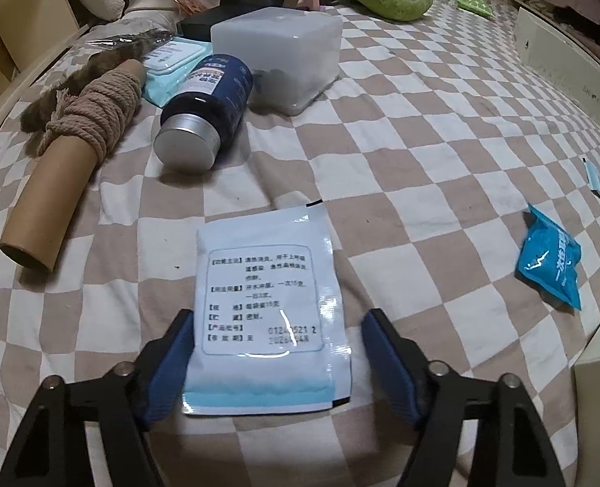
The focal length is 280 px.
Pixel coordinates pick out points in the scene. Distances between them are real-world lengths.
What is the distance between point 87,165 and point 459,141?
0.931 ft

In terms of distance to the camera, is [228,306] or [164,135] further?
[164,135]

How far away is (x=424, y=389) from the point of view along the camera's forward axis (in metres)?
0.07

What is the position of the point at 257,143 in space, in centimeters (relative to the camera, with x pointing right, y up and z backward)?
(-2.8, 6.8, -17.6)

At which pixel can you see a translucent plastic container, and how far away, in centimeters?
[281,57], 16.3 centimeters

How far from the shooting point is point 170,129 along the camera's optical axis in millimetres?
135

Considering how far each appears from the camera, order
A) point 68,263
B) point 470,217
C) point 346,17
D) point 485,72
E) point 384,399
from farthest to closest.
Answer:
point 346,17 > point 485,72 > point 470,217 > point 68,263 > point 384,399

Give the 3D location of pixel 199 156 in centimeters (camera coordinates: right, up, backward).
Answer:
(-5.9, 5.2, -15.0)

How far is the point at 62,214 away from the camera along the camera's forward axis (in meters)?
0.12

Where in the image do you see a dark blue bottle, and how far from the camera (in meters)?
[205,111], 0.142 meters

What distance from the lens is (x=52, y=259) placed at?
11.1 centimetres

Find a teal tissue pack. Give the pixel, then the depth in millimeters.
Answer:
(173,66), 200 millimeters

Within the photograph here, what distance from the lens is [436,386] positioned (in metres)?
0.07

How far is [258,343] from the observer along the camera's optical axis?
97 millimetres

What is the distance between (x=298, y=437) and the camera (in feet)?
0.29

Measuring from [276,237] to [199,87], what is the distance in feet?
0.36

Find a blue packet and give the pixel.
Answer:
(548, 258)

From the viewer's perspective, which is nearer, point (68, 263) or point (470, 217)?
point (68, 263)

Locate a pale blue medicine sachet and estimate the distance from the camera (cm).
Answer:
(270,316), 10.3 cm

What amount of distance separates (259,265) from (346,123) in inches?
5.61

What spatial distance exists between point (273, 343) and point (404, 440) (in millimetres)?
73

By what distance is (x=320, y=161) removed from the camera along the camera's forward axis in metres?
0.17
